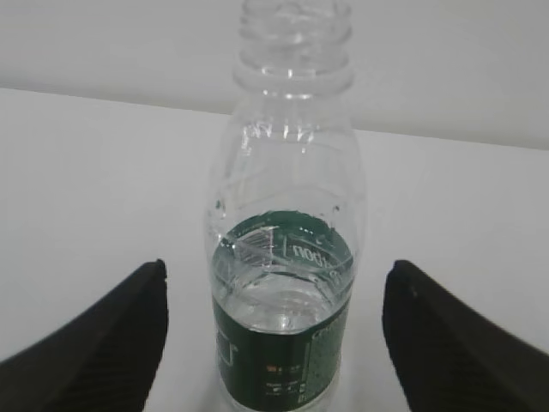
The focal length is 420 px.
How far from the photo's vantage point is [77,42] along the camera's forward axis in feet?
1.48

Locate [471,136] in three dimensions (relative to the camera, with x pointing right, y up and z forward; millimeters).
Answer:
(198, 56, 431)

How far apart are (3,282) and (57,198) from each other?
8.4cm

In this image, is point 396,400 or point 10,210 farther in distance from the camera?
point 10,210

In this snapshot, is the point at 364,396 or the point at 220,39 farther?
the point at 220,39

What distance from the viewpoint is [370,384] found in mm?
213

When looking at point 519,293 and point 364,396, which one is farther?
point 519,293

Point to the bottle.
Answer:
(287,284)

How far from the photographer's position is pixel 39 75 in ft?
1.60

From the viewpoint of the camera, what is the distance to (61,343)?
78 millimetres

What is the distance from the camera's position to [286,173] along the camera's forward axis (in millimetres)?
362

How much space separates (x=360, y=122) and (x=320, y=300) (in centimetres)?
32.4

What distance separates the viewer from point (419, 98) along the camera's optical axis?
41.7 centimetres

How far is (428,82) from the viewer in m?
0.41

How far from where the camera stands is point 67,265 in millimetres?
271

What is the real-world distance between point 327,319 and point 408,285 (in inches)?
2.21

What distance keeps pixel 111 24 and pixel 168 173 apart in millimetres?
189

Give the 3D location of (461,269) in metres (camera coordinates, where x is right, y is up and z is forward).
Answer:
(0.120, -0.052, 0.276)
